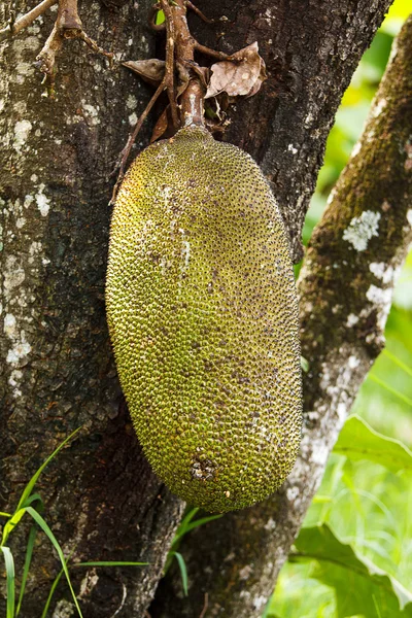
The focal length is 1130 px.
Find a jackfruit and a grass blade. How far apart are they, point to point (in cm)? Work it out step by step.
Jackfruit: pixel (205, 321), depth ≈ 119.3 cm
Grass blade: pixel (58, 550), depth ≈ 127.1 cm
Offset across the image ≈ 30.5 cm
Depth offset = 127.1 − 119.3 = 7.8 cm
Distance = √(offset across the image² + depth offset²) = √(30.5² + 7.8²) = 31.5 cm
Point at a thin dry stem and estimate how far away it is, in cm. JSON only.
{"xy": [133, 139], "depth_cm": 132.5}
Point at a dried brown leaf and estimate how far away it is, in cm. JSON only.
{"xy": [238, 74], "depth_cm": 132.3}
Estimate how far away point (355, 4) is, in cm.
134.6
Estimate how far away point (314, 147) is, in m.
1.395
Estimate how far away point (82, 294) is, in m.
1.324
